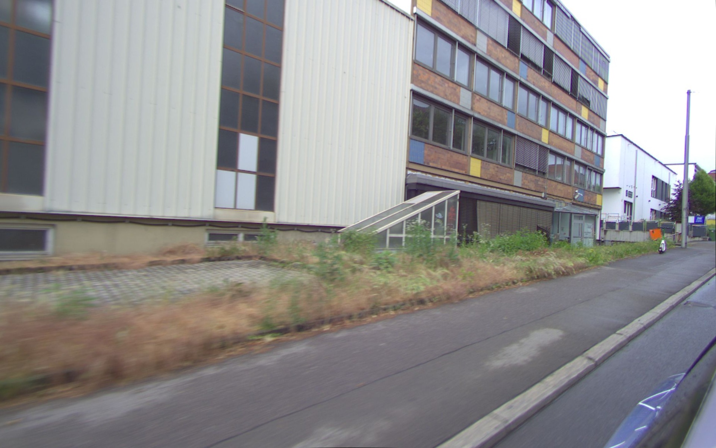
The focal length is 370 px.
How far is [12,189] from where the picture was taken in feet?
26.6

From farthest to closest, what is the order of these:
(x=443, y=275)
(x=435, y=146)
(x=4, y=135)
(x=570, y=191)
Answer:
1. (x=570, y=191)
2. (x=435, y=146)
3. (x=4, y=135)
4. (x=443, y=275)

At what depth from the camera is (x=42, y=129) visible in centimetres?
842

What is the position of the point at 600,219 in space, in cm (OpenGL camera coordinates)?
(2280, -1, -3409)

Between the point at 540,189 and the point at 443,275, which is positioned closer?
the point at 443,275

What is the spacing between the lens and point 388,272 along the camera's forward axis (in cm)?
634

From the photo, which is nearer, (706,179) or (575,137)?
(575,137)

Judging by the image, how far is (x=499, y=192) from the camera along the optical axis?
20.2 metres

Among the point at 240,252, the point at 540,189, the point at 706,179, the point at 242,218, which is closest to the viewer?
the point at 240,252

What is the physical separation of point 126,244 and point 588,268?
12562 mm

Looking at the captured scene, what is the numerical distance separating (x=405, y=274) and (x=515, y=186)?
59.4ft

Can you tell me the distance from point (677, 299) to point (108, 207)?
40.9 ft

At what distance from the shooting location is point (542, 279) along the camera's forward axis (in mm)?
8538

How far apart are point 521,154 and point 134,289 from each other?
22.5 metres

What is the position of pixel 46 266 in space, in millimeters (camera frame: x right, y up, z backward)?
(-6456, -937, -7792)

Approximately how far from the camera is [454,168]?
61.3 feet

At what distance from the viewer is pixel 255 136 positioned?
11.8 metres

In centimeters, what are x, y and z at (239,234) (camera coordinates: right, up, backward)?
(-359, -45, -1172)

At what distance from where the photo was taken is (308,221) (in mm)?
13080

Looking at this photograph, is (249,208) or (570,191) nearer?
(249,208)

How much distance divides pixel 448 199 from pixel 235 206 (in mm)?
7414

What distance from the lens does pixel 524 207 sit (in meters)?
22.6

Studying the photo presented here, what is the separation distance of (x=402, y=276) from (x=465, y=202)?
42.5ft
